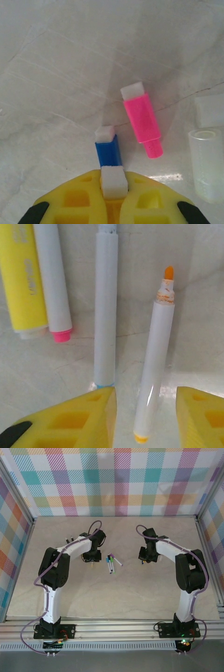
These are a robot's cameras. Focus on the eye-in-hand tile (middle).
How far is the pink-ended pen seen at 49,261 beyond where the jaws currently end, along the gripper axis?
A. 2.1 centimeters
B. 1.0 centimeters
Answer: A
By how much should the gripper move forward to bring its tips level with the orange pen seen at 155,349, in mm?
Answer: 13 millimeters.
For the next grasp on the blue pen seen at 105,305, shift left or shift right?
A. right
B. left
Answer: B
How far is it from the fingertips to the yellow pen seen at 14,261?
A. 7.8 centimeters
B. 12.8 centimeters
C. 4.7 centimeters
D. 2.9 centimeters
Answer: A
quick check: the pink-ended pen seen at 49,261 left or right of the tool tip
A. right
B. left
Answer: B
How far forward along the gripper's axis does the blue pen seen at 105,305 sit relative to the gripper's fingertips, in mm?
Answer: 20 millimeters.
